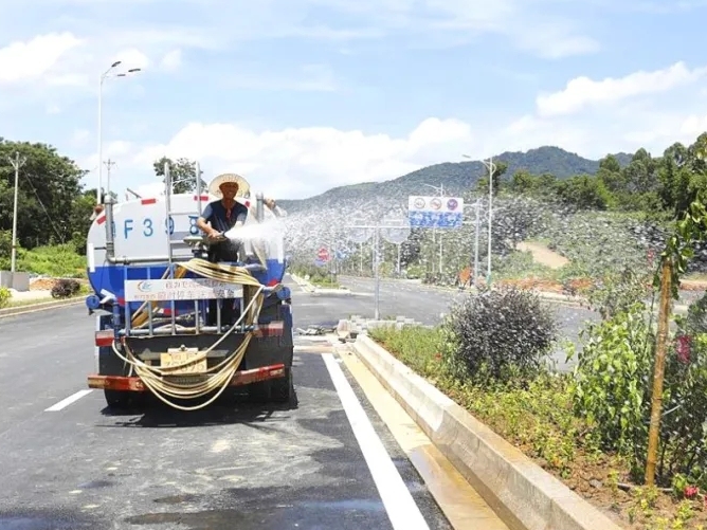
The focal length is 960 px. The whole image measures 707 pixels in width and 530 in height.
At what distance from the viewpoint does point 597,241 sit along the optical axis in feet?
27.4

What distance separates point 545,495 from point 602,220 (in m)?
4.41

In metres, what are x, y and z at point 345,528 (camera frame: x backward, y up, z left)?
(-6.10, -1.69, 0.05)

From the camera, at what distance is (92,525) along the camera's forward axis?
6306mm

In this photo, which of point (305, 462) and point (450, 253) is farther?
point (450, 253)

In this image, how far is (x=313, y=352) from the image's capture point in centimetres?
1949

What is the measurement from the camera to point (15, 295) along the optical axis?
162 ft

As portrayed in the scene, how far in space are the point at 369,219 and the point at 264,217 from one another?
48146mm

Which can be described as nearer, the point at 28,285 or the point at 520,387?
the point at 520,387

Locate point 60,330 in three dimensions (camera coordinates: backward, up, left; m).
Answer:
(-26.28, -1.78, 7.88)

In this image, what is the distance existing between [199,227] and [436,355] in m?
3.84

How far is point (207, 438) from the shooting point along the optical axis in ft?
31.5

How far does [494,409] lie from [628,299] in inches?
70.5

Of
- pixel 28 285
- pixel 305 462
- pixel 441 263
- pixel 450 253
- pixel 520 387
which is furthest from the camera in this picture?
pixel 450 253

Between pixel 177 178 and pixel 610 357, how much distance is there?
7.12 m

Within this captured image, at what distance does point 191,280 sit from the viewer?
33.9 feet

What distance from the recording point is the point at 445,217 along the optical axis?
114ft

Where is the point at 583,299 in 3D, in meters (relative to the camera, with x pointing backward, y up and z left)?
(-8.26, -0.30, -2.01)

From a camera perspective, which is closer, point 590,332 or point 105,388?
point 590,332

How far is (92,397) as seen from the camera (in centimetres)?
1272

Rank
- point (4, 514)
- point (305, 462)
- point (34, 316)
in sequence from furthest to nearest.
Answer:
point (34, 316) > point (305, 462) > point (4, 514)

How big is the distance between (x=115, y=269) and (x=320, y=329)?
1436cm

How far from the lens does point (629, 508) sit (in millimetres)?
5273
